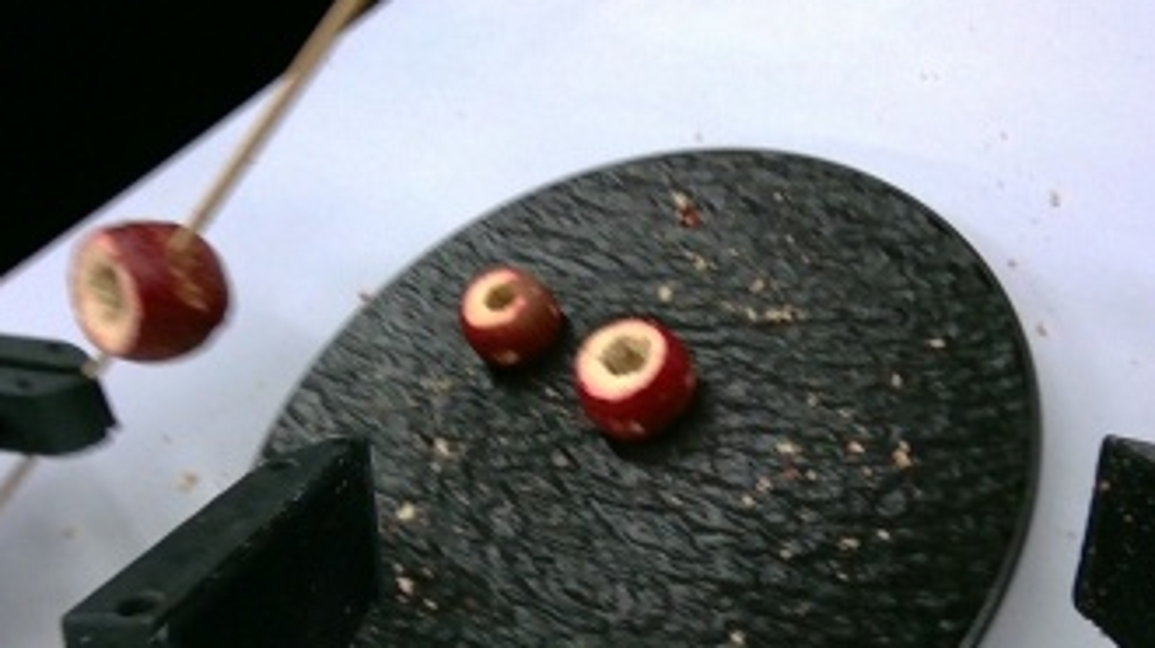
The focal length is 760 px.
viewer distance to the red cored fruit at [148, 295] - 0.156 m
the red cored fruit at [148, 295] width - 0.032 m
